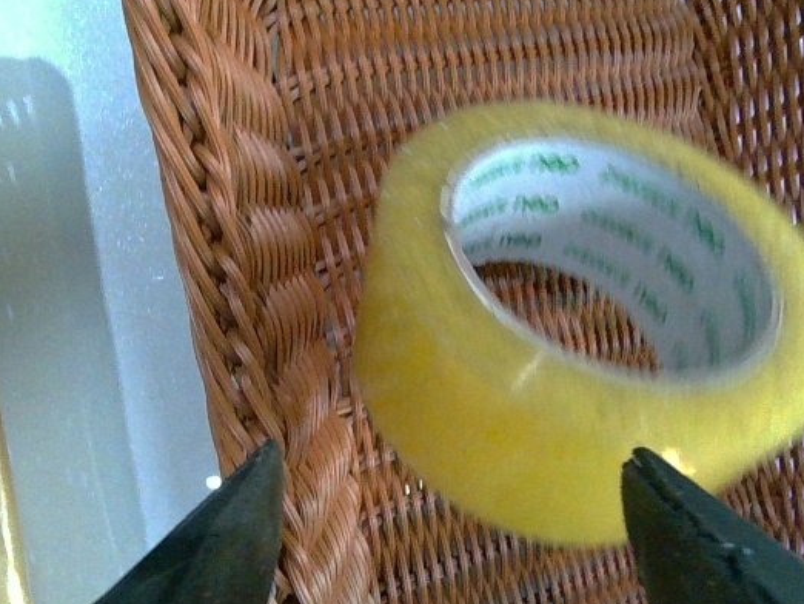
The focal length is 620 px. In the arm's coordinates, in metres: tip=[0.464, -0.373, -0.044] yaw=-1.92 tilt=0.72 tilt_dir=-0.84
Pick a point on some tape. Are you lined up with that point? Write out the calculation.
Tape: pixel (593, 376)
Spot straight below the gripper: (319, 436)
Gap right in the image: about 0.035 m
Gap up in the image: about 0.016 m
Image right, in the arm's axes = (cos(yaw), sin(yaw)) = (cos(-1.92), sin(-1.92)) = (-0.342, -0.940)
Image up, in the arm's axes = (-sin(yaw), cos(yaw)) = (0.940, -0.342)
Move = gap right * image right + gap up * image up = 0.035 * (-0.342, -0.940) + 0.016 * (0.940, -0.342) = (0.003, -0.038) m
New position = tip + move = (0.464, -0.373) + (0.003, -0.038) = (0.467, -0.411) m
Distance to move = sqrt(0.003^2 + (-0.038)^2) = 0.038 m
Lined up (within 0.02 m)? 0.038 >= 0.02, so no
